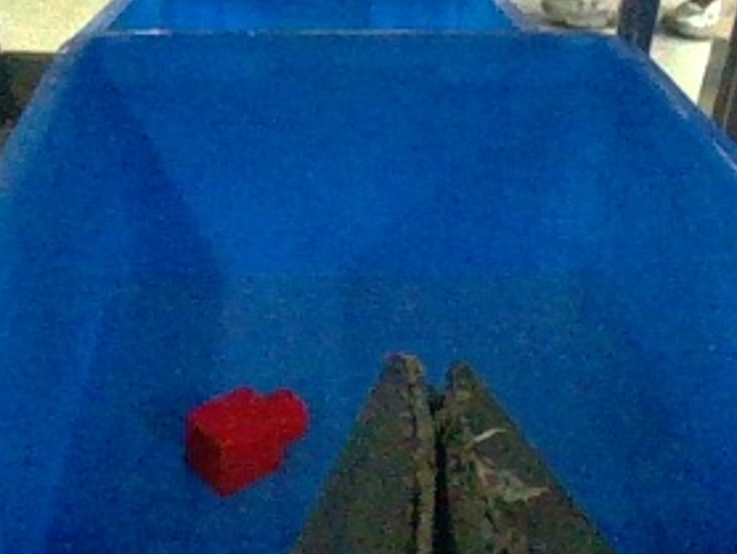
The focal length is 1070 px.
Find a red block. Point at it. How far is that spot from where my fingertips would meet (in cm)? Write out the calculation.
Where the fingertips would meet: pixel (407, 407), depth ≈ 10.1 cm
Red block: pixel (242, 438), depth ≈ 49.8 cm
Ahead = object depth - fingertip depth = 49.8 - 10.1 = 39.7 cm
Right of the fingertips ≈ -4.2 cm
Down from the fingertips ≈ 10.5 cm
Total distance = √(ahead² + right² + down²) = √(39.7² + (-4.2)² + 10.5²) = 41.3 cm
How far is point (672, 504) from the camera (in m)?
0.503
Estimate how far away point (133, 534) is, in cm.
47.8
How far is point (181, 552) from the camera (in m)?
0.471
